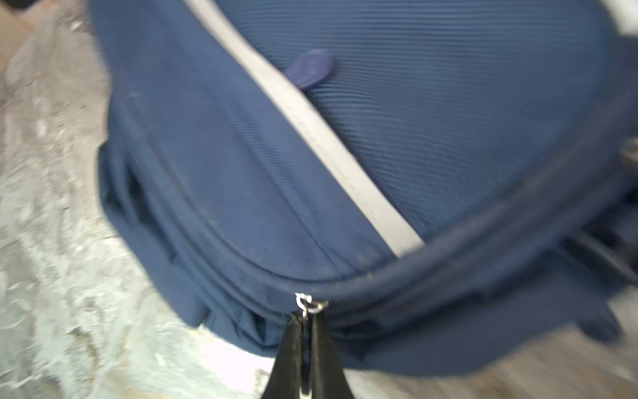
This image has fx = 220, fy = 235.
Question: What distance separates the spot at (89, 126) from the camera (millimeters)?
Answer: 274mm.

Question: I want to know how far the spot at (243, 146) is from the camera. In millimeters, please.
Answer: 90mm.

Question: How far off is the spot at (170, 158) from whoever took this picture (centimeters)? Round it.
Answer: 10cm.

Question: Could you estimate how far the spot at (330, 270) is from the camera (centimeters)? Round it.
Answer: 8cm.

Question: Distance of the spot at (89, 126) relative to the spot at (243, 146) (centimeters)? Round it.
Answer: 31cm.

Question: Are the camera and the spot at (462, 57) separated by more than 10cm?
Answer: No.

